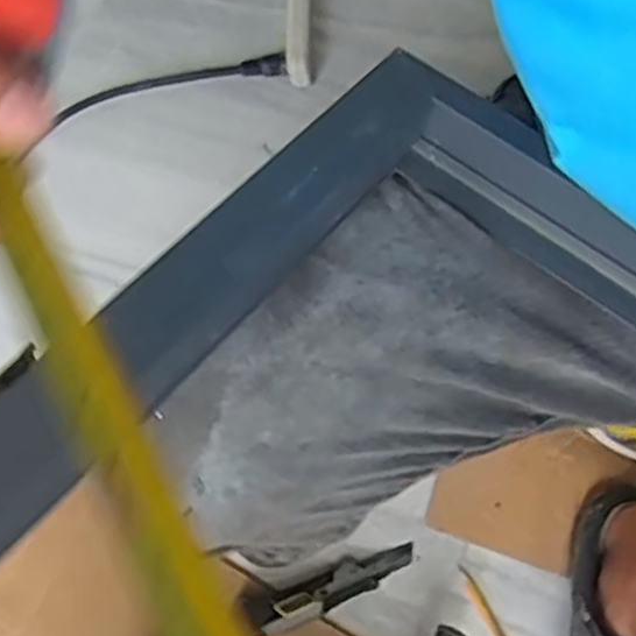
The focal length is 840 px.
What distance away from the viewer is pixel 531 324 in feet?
1.388

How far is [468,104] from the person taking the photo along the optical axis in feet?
1.390

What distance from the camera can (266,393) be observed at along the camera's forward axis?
15.12 inches

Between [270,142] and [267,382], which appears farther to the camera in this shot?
[270,142]

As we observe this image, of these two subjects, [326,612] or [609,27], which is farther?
[326,612]

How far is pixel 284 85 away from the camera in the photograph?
2.916 feet

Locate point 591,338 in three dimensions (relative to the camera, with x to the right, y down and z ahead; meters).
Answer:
(0.138, 0.010, 0.430)

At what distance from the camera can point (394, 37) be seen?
36.03 inches

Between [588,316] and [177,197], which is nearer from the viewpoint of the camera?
[588,316]

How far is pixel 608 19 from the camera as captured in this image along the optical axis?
32.6 cm

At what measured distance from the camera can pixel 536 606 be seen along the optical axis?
0.754 meters

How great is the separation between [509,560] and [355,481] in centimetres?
40.2

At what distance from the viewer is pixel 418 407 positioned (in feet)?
1.365

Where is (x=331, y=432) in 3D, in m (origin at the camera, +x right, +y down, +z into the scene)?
(0.006, 0.054, 0.396)

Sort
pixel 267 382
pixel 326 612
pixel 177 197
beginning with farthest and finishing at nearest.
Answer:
pixel 177 197 > pixel 326 612 > pixel 267 382

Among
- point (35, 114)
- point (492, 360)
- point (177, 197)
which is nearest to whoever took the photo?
point (35, 114)

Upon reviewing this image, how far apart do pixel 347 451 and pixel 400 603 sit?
40.4 centimetres

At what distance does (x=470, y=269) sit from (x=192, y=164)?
1.687ft

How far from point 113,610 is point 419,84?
0.567 meters

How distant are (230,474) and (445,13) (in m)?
0.700

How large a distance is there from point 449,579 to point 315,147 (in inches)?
19.56

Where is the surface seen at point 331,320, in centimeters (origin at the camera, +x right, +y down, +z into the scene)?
(0.6, 0.1, 39.5)

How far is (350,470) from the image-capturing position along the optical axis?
1.353 feet
